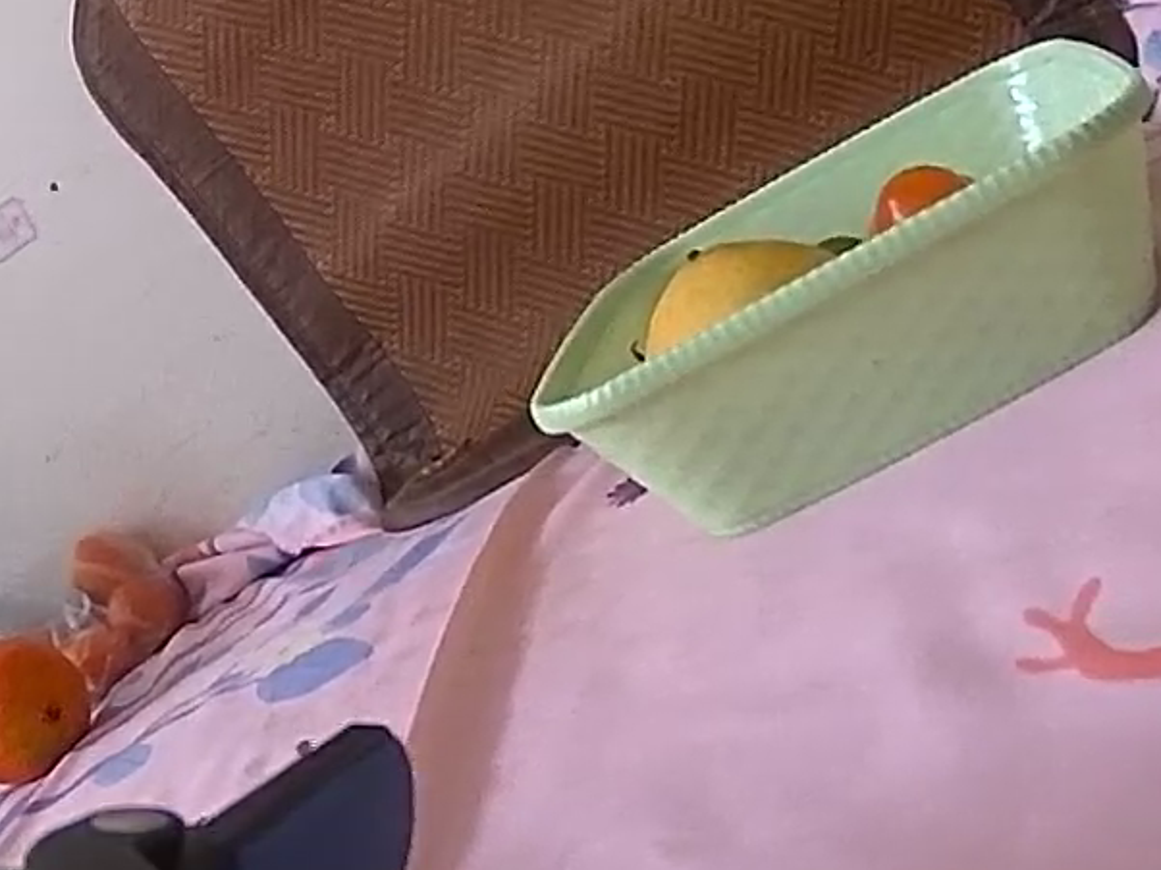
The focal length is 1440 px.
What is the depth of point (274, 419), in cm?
68.3
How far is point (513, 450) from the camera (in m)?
0.586
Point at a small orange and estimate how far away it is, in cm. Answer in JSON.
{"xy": [14, 703], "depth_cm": 52.5}
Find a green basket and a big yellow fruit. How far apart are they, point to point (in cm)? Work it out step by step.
Green basket: pixel (988, 294), depth ≈ 33.4 cm
Big yellow fruit: pixel (731, 276), depth ≈ 35.3 cm
Offset across the image ≈ 6.1 cm
Depth offset = 35.3 − 33.4 = 1.9 cm
Straight-line distance = √(offset across the image² + depth offset²) = √(6.1² + 1.9²) = 6.4 cm
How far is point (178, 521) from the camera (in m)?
0.701
